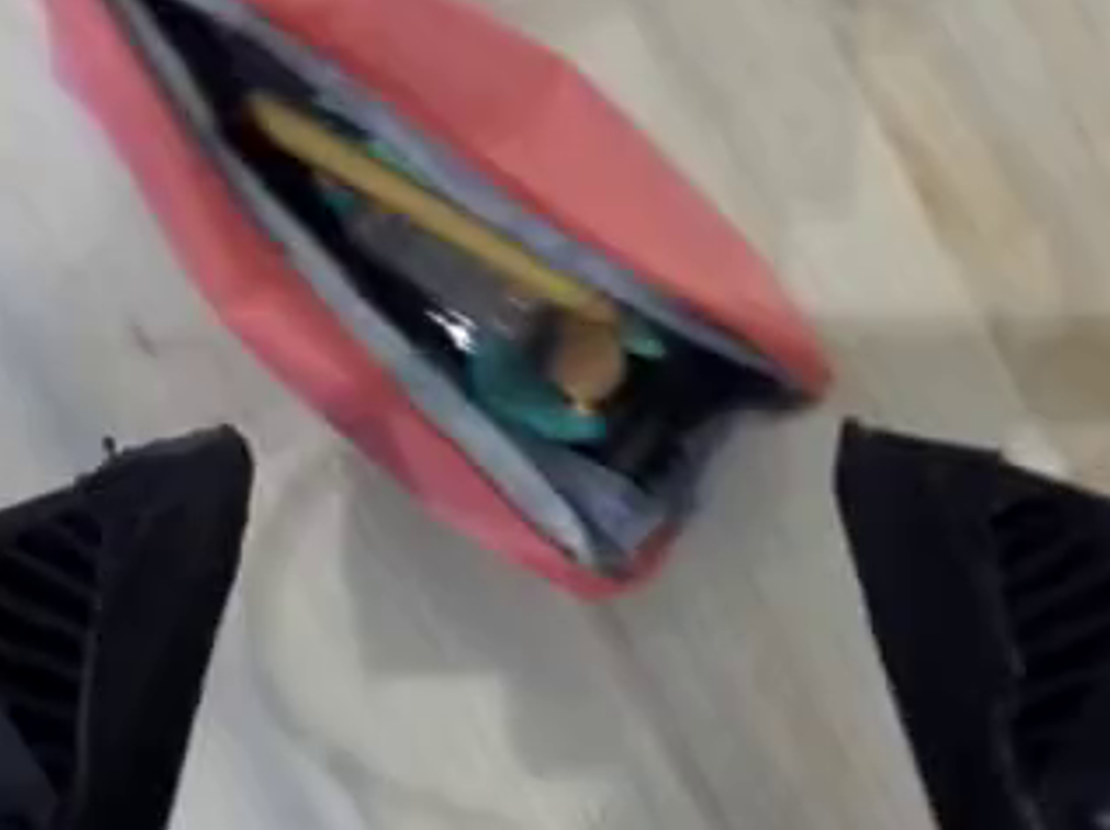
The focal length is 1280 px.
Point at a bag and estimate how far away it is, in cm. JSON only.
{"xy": [418, 222], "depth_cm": 32.7}
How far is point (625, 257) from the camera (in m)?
0.280
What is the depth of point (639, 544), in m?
0.301
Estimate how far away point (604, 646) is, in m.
0.371
